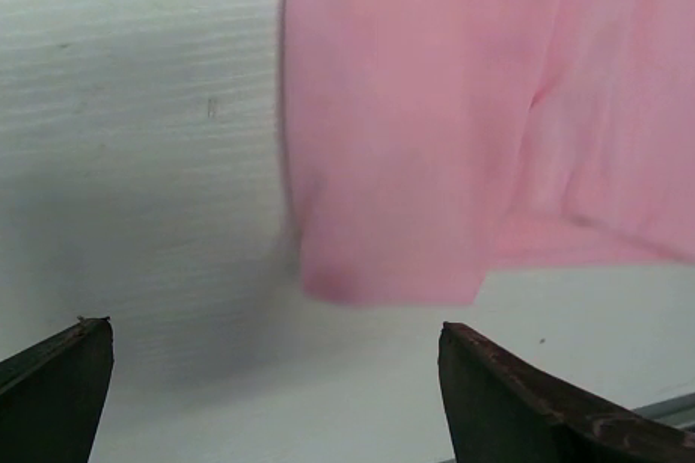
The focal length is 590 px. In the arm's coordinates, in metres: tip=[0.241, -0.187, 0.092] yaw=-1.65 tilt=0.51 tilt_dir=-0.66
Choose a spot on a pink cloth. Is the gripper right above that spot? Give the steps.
Pink cloth: pixel (531, 82)
Where the gripper would land: (216, 222)
Gap right in the picture ≈ 0.123 m
Gap up in the picture ≈ 0.045 m
Picture right, in the arm's axes = (cos(yaw), sin(yaw)) = (cos(-1.65), sin(-1.65)) = (-0.079, -0.997)
Picture up, in the arm's axes = (-sin(yaw), cos(yaw)) = (0.997, -0.079)
Move = gap right · picture right + gap up · picture up = 0.123 · (-0.079, -0.997) + 0.045 · (0.997, -0.079) = (0.035, -0.126) m
Goal = tip + move = (0.241, -0.187) + (0.035, -0.126) = (0.276, -0.313) m
Length of the move = √(0.035² + (-0.126)²) = 0.131 m
Lined up (within 0.02 m)? 0.131 ≥ 0.02, so no
